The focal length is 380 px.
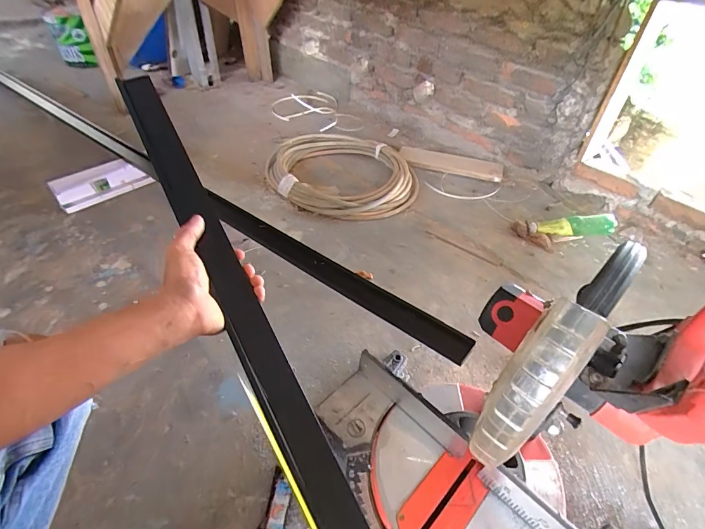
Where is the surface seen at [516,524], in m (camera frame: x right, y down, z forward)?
(0.215, 0.342, 0.482)

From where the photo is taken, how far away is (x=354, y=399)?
0.595 m

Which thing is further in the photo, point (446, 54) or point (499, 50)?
point (446, 54)

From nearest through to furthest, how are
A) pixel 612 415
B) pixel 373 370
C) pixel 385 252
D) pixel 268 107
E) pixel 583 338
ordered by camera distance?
pixel 583 338 < pixel 612 415 < pixel 373 370 < pixel 385 252 < pixel 268 107

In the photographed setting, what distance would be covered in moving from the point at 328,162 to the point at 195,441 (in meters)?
0.932

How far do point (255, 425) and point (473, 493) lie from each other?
355mm

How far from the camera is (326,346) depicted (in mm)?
758

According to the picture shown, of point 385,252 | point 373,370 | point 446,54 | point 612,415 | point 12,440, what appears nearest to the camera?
point 12,440

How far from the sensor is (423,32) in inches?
47.34

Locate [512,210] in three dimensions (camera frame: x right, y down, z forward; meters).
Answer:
(0.481, -0.161, 1.120)

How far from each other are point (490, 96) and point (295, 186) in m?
0.681

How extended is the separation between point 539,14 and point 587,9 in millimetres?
114

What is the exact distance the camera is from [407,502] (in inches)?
19.51

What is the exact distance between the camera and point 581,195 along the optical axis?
3.770 ft

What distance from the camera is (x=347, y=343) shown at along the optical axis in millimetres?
768

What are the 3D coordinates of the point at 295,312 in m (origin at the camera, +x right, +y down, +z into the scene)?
(-0.122, 0.105, 0.825)

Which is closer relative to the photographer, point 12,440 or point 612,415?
point 12,440

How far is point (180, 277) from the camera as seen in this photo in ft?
1.280

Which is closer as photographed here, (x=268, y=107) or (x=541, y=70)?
(x=541, y=70)

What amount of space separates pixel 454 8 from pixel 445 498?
1.227m

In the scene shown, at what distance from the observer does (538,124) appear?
115.2 centimetres

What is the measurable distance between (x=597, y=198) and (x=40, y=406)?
1.325 m

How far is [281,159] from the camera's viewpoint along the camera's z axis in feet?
4.057
